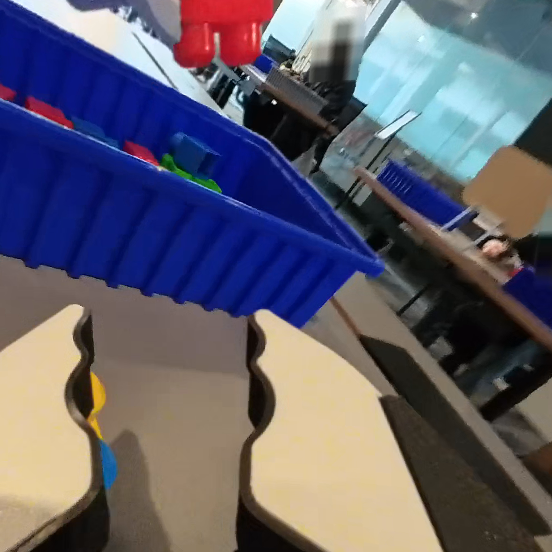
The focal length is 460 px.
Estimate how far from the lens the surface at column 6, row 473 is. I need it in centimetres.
approximately 6.2 centimetres
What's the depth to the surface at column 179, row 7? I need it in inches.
approximately 10.7 inches
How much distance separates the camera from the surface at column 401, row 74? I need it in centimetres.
approximately 558.3 centimetres
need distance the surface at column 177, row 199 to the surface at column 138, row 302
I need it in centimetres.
approximately 8.6 centimetres
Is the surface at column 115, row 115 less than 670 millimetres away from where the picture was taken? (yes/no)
yes
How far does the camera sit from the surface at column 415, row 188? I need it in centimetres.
approximately 222.3 centimetres
